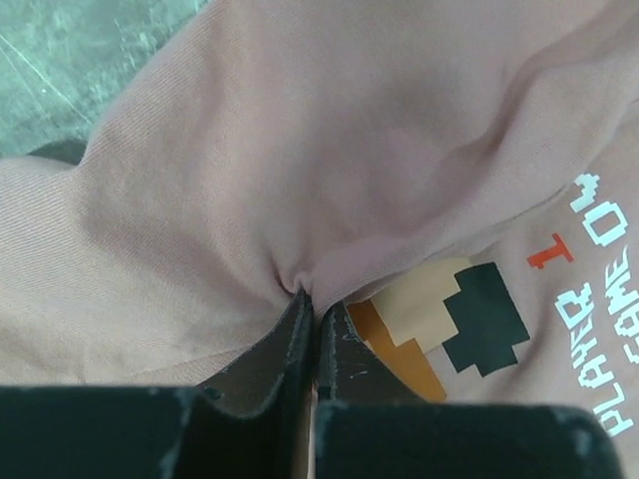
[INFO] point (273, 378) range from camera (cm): 8
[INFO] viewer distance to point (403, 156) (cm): 14
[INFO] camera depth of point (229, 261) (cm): 14
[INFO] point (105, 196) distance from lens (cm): 13
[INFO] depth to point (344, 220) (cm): 14
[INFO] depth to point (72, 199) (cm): 13
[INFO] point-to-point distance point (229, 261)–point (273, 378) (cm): 6
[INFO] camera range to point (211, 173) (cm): 13
